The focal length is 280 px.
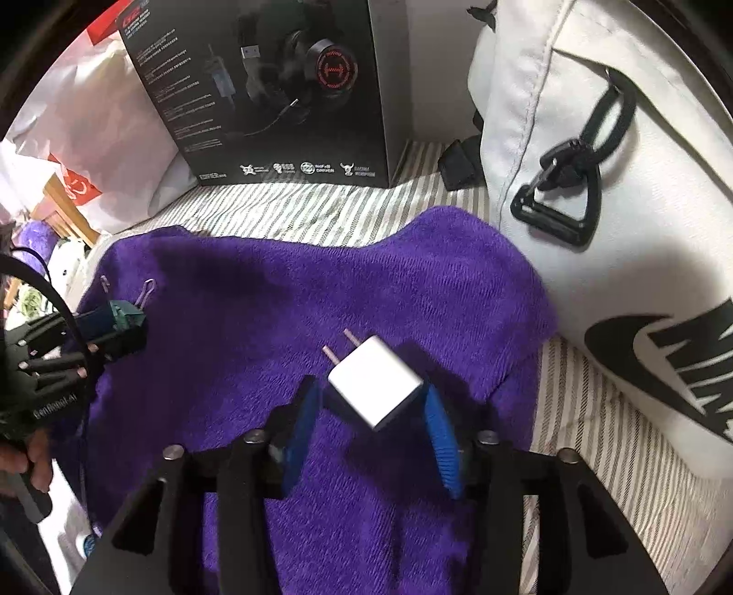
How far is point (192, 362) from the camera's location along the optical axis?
14.6 cm

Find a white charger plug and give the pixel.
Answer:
(376,389)

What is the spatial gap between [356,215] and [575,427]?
0.194 metres

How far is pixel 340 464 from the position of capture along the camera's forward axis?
0.114 meters

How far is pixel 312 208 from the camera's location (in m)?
0.202

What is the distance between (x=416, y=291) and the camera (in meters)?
0.121

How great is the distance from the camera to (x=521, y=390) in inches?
3.62

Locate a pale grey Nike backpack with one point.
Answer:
(619, 183)

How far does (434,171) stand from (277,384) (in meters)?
0.197

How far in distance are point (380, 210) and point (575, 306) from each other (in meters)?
0.143

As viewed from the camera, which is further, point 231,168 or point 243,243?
point 231,168

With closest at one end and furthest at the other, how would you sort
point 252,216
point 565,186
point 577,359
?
point 565,186 → point 577,359 → point 252,216

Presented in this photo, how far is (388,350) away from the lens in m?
0.113

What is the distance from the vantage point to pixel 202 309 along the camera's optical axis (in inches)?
6.38

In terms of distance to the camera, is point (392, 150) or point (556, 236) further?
point (392, 150)

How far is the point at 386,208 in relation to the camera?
194 mm

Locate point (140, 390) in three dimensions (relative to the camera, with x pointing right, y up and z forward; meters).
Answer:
(-0.161, -0.055, 0.141)

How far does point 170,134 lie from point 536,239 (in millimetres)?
308

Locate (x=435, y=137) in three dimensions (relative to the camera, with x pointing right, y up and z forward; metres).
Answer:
(0.061, 0.167, 0.229)

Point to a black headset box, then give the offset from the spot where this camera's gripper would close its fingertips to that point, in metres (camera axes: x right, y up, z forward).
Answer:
(275, 92), offset (-0.066, 0.183, 0.009)
